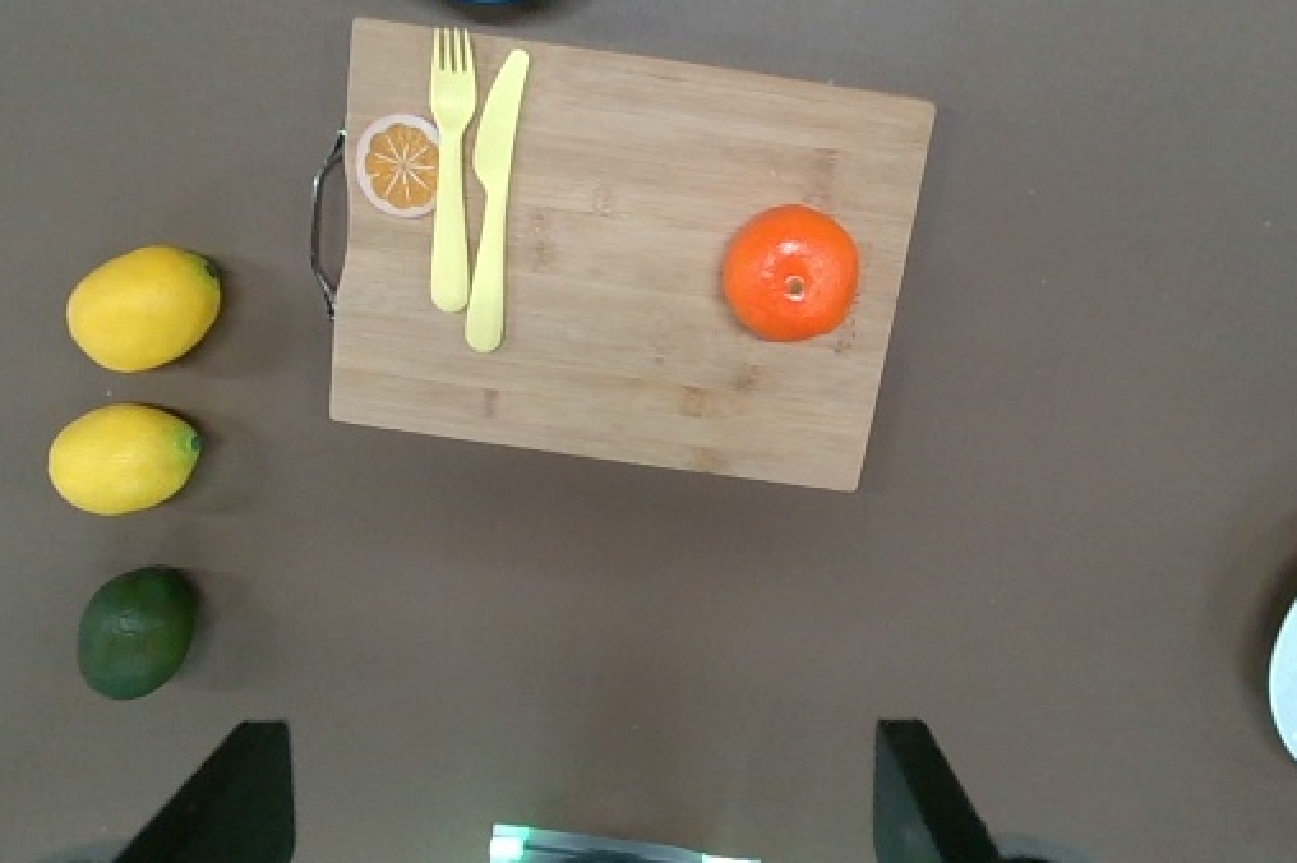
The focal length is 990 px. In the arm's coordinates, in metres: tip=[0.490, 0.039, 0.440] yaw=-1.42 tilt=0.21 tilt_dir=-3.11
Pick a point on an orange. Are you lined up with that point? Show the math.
Orange: at (790, 256)
Going straight down, the gripper lands at: (648, 256)
Offset right in the image ~ 0.075 m
Offset up in the image ~ 0.009 m
Image right, in the arm's axes = (cos(yaw), sin(yaw)) = (cos(-1.42), sin(-1.42)) = (0.150, -0.989)
Image up, in the arm's axes = (-sin(yaw), cos(yaw)) = (0.989, 0.150)
Move = offset right * image right + offset up * image up = 0.075 * (0.150, -0.989) + 0.009 * (0.989, 0.150) = (0.020, -0.073) m
Goal = tip + move = (0.490, 0.039) + (0.020, -0.073) = (0.510, -0.034) m
Length of the move = sqrt(0.020**2 + (-0.073)**2) = 0.076 m
Lined up (within 0.02 m)? 0.076 >= 0.02, so no
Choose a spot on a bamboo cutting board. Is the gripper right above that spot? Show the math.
Bamboo cutting board: at (626, 358)
Going straight down, the gripper lands at: (648, 256)
Offset right in the image ~ -0.014 m
Offset up in the image ~ -0.062 m
Image right, in the arm's axes = (cos(yaw), sin(yaw)) = (cos(-1.42), sin(-1.42)) = (0.150, -0.989)
Image up, in the arm's axes = (-sin(yaw), cos(yaw)) = (0.989, 0.150)
Move = offset right * image right + offset up * image up = -0.014 * (0.150, -0.989) + (-0.062) * (0.989, 0.150) = (-0.063, 0.005) m
Goal = tip + move = (0.490, 0.039) + (-0.063, 0.005) = (0.427, 0.044) m
Length of the move = sqrt((-0.063)**2 + 0.005**2) = 0.063 m
Lined up (within 0.02 m)? 0.063 >= 0.02, so no
